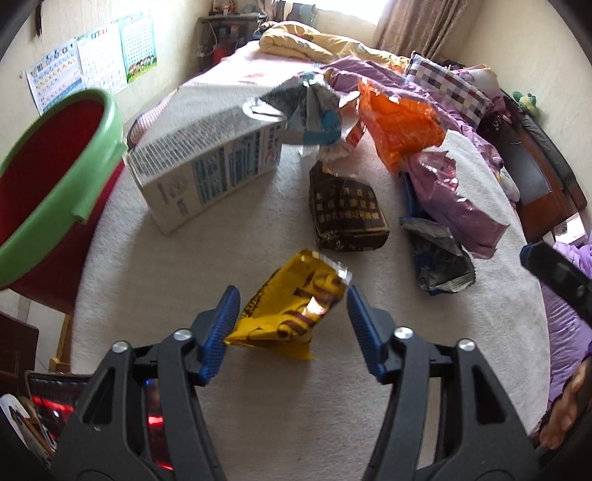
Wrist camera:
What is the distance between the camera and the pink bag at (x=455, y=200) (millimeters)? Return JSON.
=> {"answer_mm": 133}
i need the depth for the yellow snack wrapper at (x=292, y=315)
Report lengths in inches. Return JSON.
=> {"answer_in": 3.9}
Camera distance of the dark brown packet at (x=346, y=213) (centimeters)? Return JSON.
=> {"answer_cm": 13.7}
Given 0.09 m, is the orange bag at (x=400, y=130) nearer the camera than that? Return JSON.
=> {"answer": false}
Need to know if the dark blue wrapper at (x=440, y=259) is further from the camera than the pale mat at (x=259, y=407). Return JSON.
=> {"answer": true}
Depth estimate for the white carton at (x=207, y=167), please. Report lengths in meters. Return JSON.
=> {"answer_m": 0.126}
